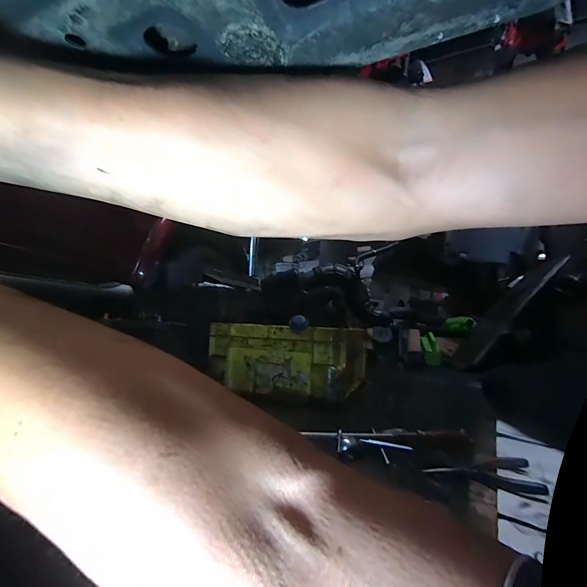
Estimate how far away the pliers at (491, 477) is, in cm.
46.7
